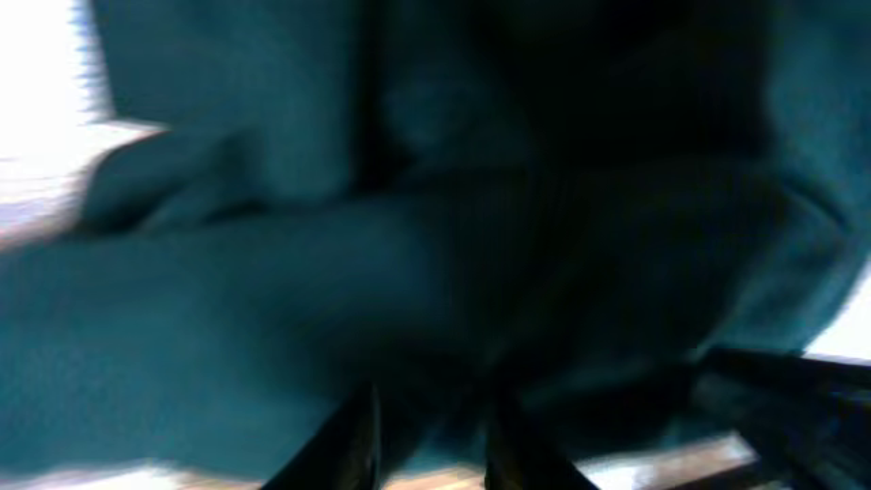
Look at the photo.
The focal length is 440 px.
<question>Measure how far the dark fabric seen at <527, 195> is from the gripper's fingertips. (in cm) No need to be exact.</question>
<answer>about 6 cm</answer>
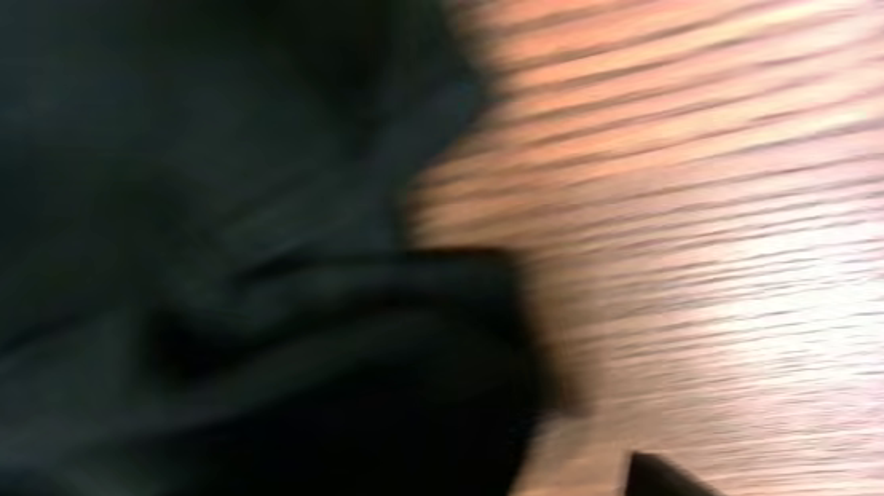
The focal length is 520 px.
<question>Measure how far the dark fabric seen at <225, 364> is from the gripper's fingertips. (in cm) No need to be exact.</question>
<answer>about 5 cm</answer>
